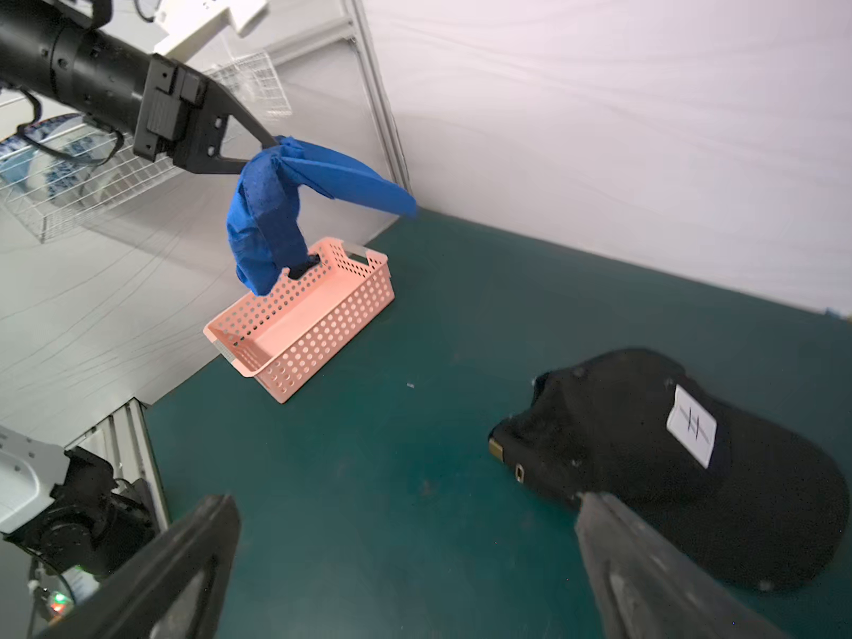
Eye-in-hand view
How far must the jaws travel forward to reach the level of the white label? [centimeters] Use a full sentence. Measured along the approach axis, the fingertips are short of the white label by 19 centimeters.
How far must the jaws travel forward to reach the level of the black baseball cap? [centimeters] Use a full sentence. Measured along the approach axis, the fingertips are short of the black baseball cap by 16 centimeters.
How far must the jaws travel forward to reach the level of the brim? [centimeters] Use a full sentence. Measured along the approach axis, the fingertips are short of the brim by 13 centimeters.
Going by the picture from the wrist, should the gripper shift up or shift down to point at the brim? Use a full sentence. To be aimed dead at the brim, I should move in my camera view down.
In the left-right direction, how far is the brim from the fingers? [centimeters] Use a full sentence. Lining my fingers up with the brim takes a sideways move of 30 centimeters right.
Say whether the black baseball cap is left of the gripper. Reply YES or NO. NO.
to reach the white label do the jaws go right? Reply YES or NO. YES.
